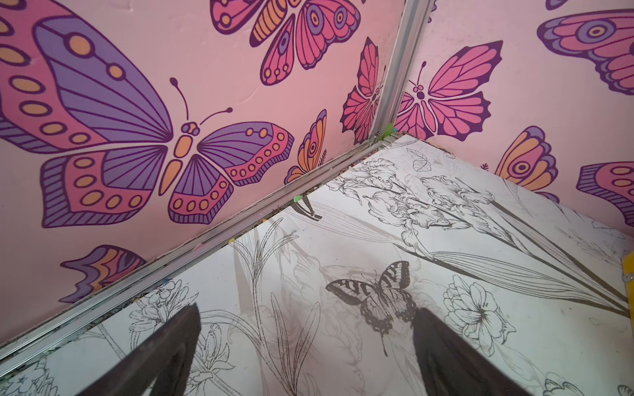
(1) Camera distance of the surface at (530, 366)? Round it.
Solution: 17 centimetres
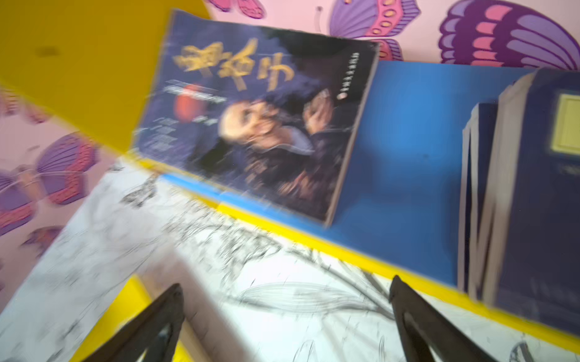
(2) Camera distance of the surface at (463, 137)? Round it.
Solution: 18 centimetres
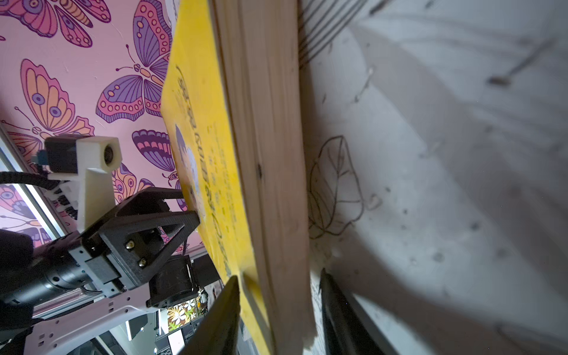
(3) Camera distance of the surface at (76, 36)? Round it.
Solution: 43 centimetres
